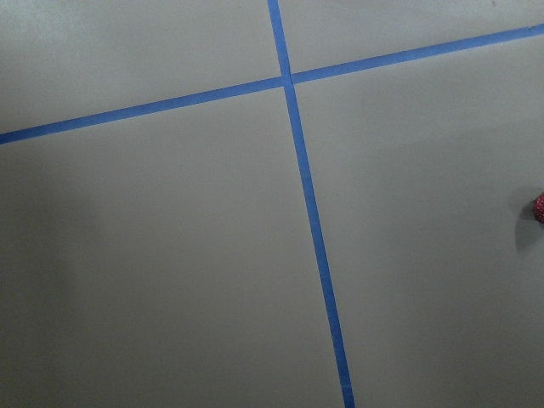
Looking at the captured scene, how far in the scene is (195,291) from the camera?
15.24 inches

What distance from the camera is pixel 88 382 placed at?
1.284ft

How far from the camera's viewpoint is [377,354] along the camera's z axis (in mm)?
383

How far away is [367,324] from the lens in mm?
383

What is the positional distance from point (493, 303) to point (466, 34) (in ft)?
0.847

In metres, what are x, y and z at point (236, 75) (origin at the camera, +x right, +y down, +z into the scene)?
(-0.034, -0.127, 0.383)

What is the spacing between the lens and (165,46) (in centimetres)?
38.5

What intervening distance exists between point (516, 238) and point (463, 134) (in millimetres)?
111

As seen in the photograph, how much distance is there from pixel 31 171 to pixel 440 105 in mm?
403

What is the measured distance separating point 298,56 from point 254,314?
9.96 inches

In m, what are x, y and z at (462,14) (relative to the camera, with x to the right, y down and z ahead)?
(0.181, -0.182, 0.375)

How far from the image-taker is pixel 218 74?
1.258ft

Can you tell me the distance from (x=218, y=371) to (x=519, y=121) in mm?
376

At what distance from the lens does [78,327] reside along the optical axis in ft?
1.282

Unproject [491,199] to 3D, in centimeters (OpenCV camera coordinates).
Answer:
(20.9, -0.7, 37.7)

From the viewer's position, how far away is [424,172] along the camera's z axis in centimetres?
37.9

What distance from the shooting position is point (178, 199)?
1.267 feet

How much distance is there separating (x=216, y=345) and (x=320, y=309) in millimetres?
107
